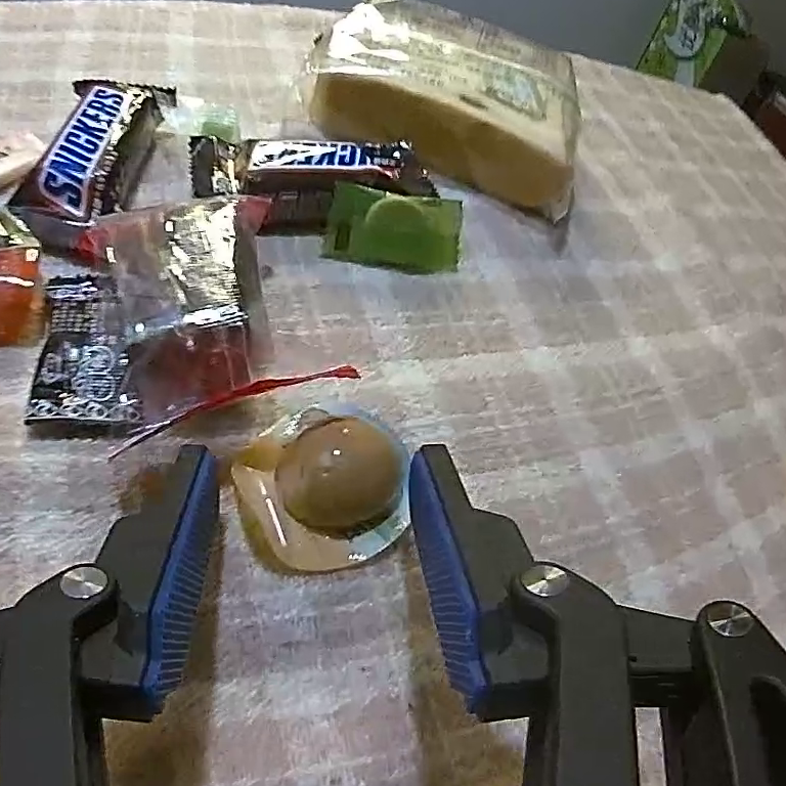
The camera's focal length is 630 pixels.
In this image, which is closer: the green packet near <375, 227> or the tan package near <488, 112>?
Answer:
The green packet.
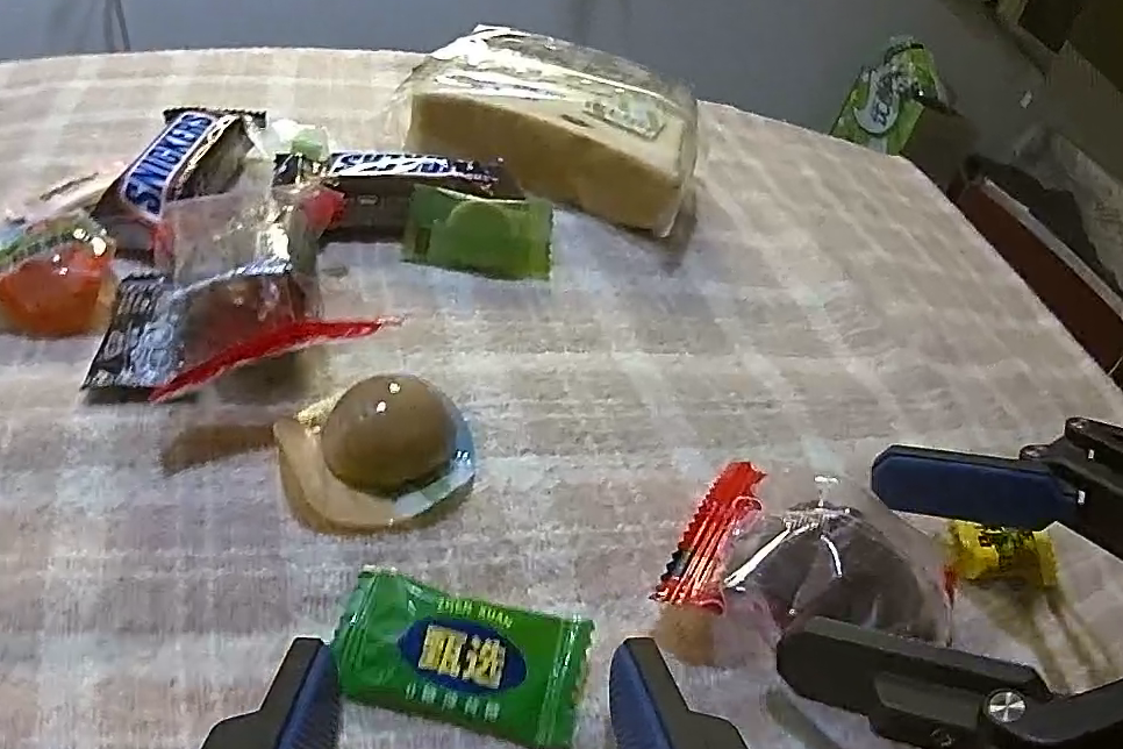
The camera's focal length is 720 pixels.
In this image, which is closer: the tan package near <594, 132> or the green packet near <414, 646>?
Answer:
The green packet.
